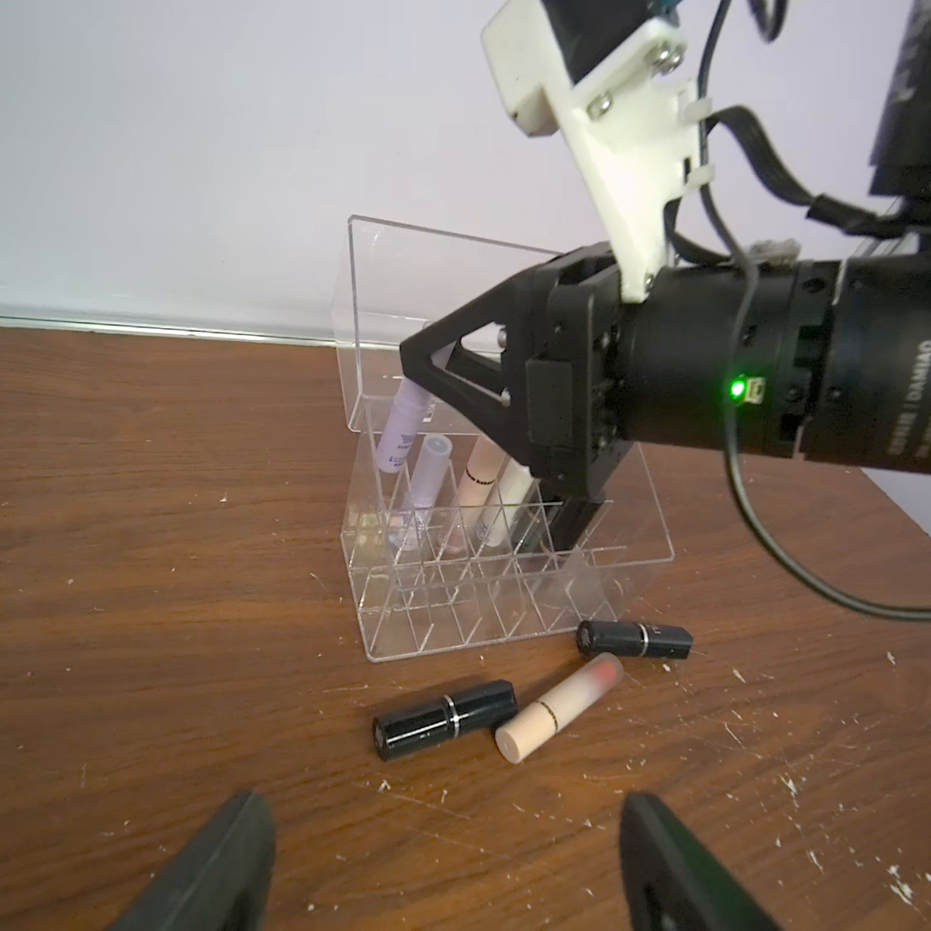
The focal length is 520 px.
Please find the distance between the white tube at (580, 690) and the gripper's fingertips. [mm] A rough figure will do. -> About 224 mm.
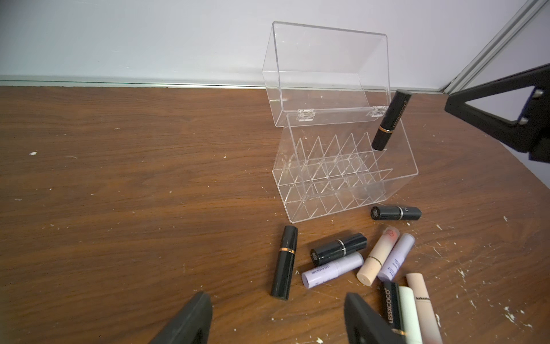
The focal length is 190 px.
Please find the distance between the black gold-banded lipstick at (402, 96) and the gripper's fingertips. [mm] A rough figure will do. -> About 282 mm.
